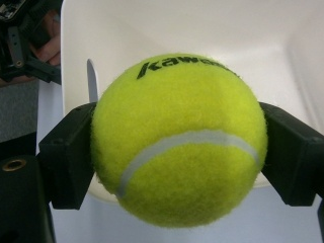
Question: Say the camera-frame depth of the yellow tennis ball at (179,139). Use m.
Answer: 0.066 m

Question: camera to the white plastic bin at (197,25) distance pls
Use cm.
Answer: 27.1 cm

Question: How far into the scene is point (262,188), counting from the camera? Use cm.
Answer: 25.1 cm

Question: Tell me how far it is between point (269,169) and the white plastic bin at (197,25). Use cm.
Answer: 22.8 cm

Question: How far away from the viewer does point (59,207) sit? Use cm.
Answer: 7.6 cm

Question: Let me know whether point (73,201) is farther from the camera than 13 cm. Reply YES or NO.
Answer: NO

